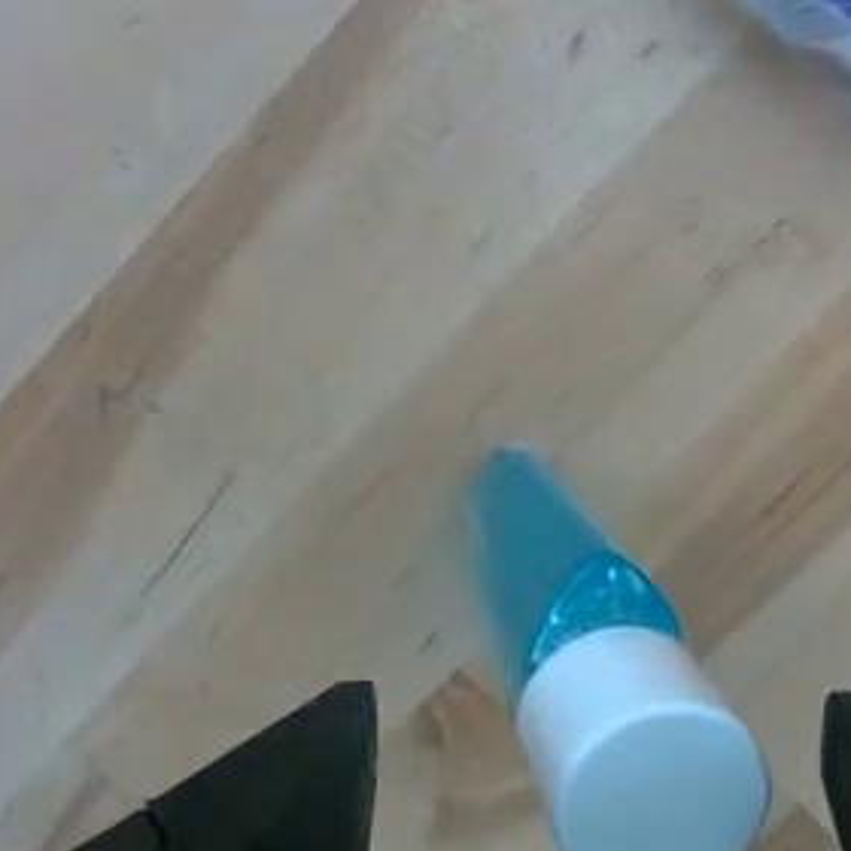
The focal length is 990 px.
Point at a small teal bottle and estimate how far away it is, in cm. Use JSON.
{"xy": [648, 764], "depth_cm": 9.8}
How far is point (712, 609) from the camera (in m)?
0.194
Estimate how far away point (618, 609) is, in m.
0.115
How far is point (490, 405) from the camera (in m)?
0.176
